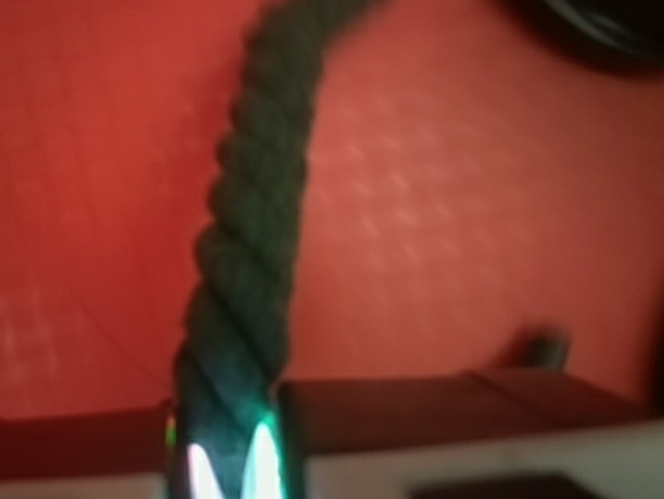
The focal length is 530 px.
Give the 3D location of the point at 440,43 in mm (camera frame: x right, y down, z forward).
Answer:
(23, -43, 115)

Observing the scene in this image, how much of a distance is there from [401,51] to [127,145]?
0.061 m

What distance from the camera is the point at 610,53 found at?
11.7 cm

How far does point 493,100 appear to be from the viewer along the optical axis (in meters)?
0.118

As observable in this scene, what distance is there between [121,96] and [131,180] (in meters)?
0.018

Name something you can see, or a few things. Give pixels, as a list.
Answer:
- rope (259, 178)

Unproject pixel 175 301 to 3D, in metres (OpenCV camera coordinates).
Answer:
(-0.033, 0.011, 0.108)

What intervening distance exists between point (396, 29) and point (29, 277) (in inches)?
3.70

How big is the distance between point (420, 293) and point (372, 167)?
29mm

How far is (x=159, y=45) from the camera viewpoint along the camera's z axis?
0.344 feet

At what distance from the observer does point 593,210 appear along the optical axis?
0.124 m

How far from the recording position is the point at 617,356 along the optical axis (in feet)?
0.413

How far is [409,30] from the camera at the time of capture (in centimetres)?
11.4

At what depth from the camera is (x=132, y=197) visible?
4.16 inches

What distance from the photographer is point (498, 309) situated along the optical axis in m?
0.121
